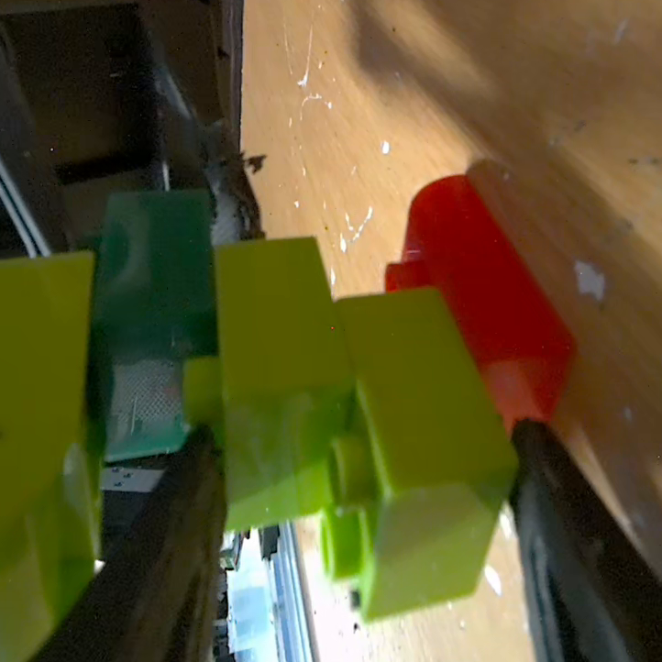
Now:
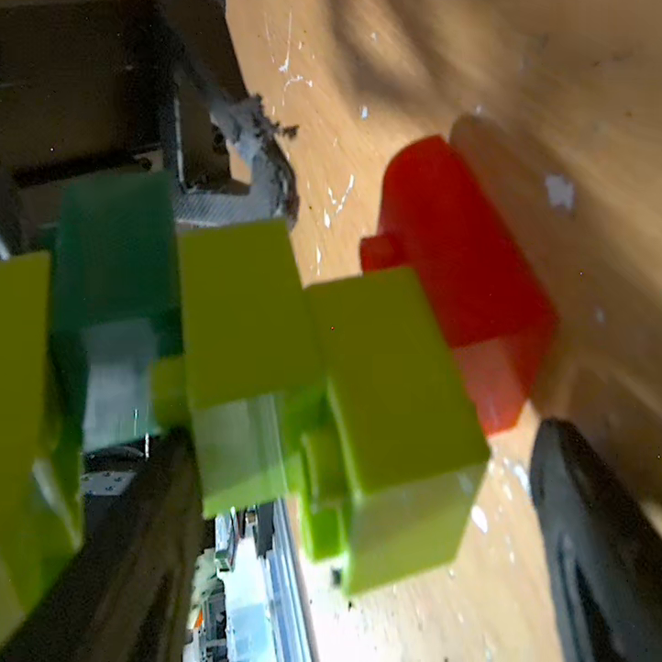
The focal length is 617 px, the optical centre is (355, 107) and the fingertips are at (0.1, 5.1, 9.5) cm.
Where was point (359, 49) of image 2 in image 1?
[383, 81]
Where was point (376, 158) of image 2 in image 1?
[396, 191]
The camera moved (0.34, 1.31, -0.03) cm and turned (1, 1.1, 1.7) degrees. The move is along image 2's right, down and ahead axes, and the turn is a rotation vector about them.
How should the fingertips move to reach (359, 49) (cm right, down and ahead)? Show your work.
Match in image 1: (383, 81)
Lens distortion: small
Without the rotation = (383, 81) rotated by (-1, -1.1, -1.7) degrees = (371, 91)
Disparity in y = 91 − 49 = 42 px
Pixels from centre = 91 − 107 = -16 px
Depth = (focal length × move down − pixels from centre × move ahead) / disparity = (617 × 1.31 − (-16) × (-0.03)) / 42 = (808.27 − 0.48) / 42 = 807.79 / 42 = 19.2 cm
Right of the camera = (x − centre x) × depth / focal length = (359 − 355) × 19.2 / 617 = 0.1 cm
Down from the camera = (y − centre y) × depth / focal length = (49 − 107) × 19.2 / 617 = -1.8 cm
From the fingertips = (right, down, depth) − fingertips = (0.1, -1.8, 19.2) − (0.1, 5.1, 9.5) = (0.0, -6.9, 9.7) cm
Would the fingertips close on that exact spot? no
